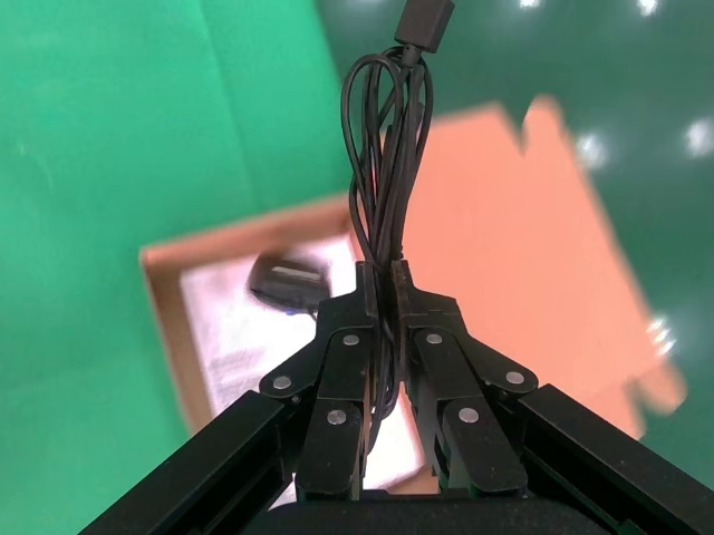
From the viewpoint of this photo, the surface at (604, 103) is 54.5 cm away.
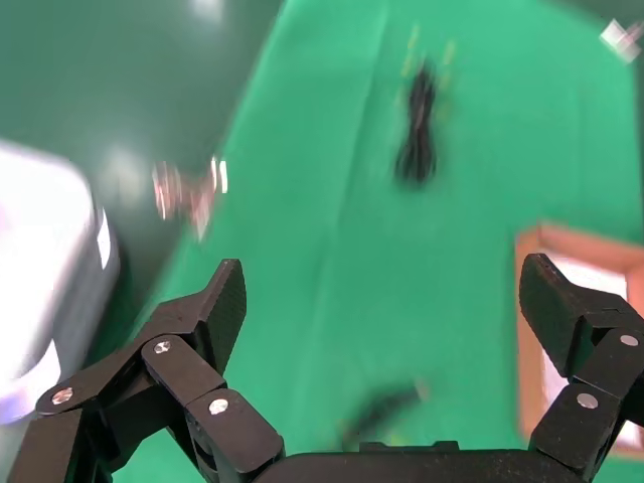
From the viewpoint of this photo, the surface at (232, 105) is 50.9 cm away.
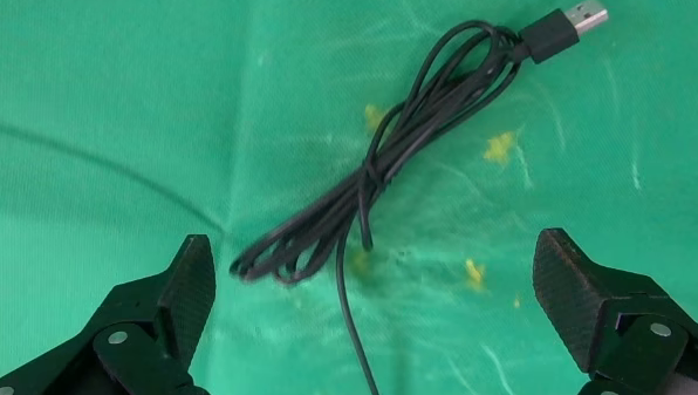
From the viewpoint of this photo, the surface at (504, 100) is 23.0 cm away.
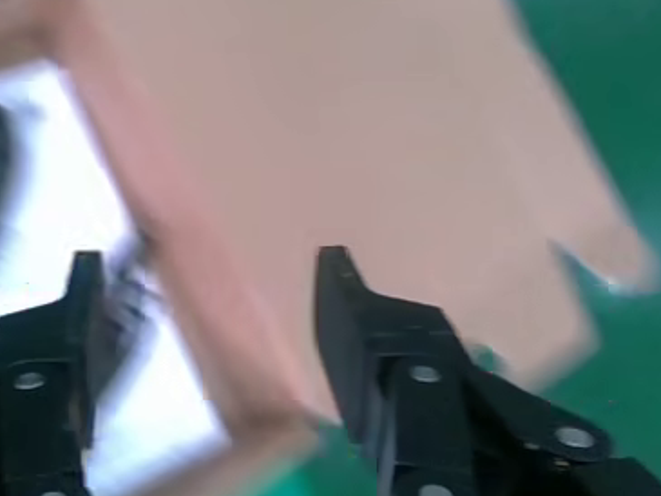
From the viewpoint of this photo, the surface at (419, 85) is 42.0 cm away.
